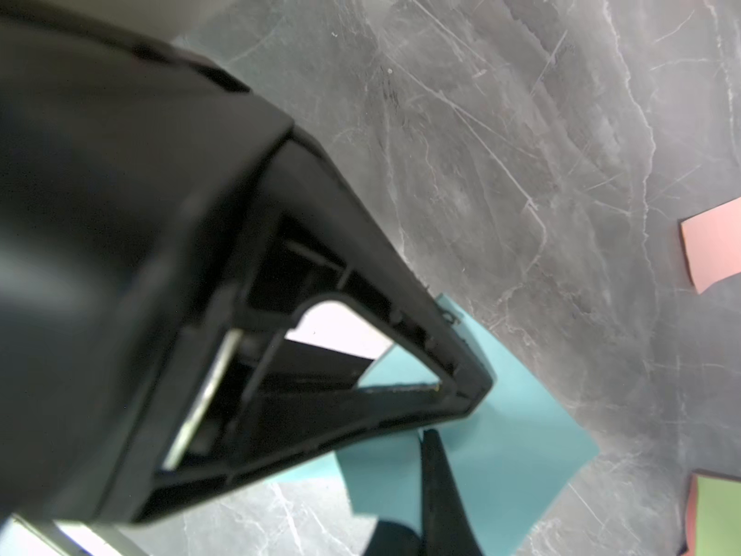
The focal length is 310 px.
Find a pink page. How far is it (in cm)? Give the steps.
Location: (730, 238)
Edge pixels: (714, 208), (740, 271)
Size in pixels = sqrt((740 - 714)^2 + (271 - 208)^2) = 68 px
Real size ≈ 5.0 cm
Depth = focal length * real size / size in pixels = 310 * 5.0 / 68 = 22.8 cm
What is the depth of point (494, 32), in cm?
21.2
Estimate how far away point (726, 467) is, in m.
0.243
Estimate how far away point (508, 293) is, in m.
0.218
